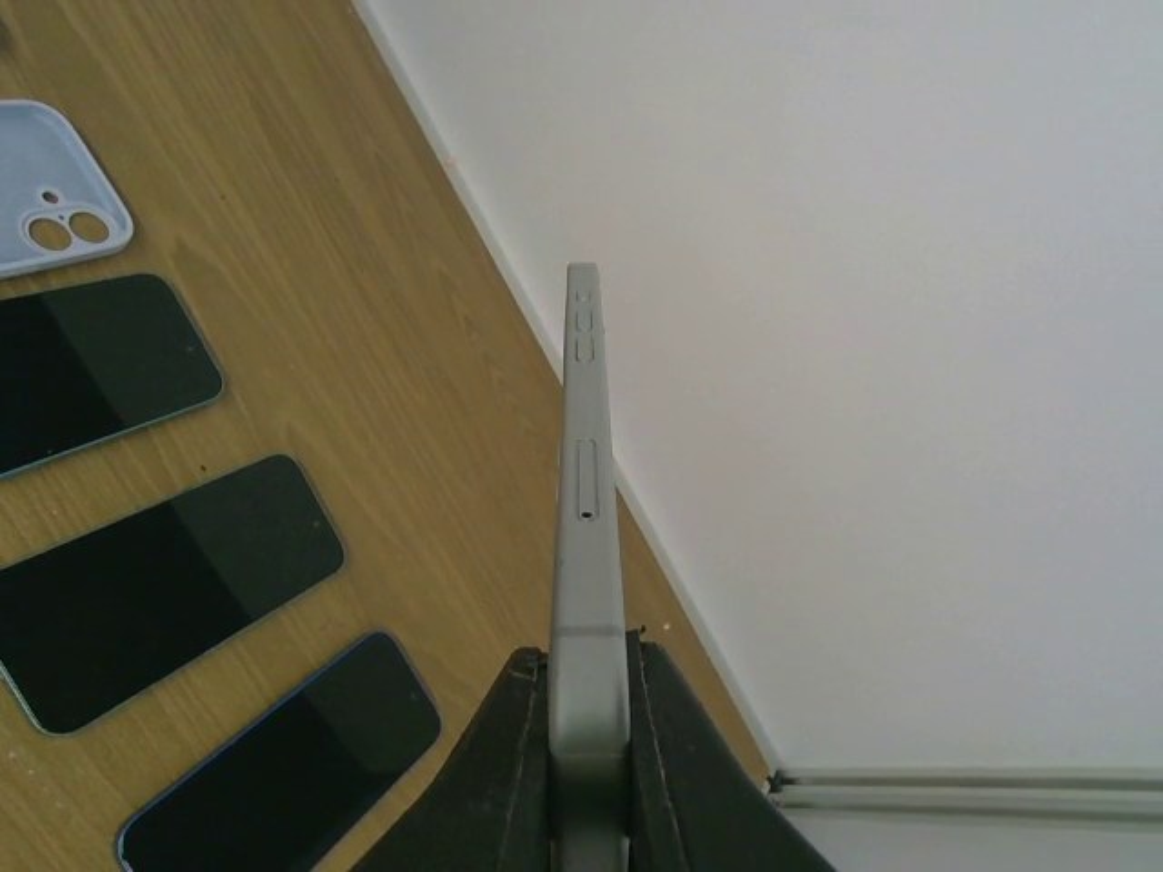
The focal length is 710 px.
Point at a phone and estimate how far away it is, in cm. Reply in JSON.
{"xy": [111, 609], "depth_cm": 29.5}
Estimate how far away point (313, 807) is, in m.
0.330
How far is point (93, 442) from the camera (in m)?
0.307
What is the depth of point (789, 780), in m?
0.656
